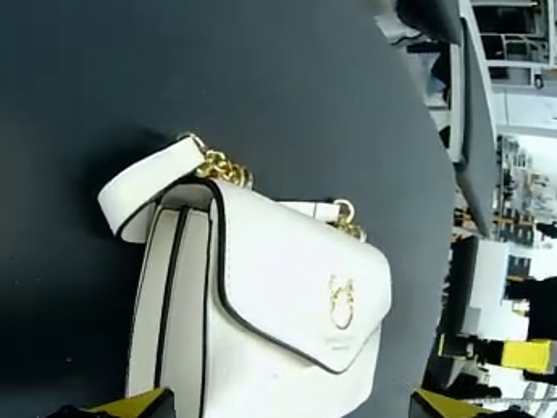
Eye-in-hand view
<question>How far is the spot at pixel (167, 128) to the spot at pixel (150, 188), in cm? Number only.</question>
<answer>5.3</answer>
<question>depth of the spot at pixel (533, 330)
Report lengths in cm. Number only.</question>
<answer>27.9</answer>
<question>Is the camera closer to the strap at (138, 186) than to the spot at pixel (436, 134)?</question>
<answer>yes</answer>
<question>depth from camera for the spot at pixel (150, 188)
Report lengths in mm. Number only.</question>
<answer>133</answer>
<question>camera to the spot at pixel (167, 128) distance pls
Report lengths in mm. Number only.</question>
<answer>172</answer>
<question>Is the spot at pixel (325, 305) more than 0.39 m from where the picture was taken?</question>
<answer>no</answer>
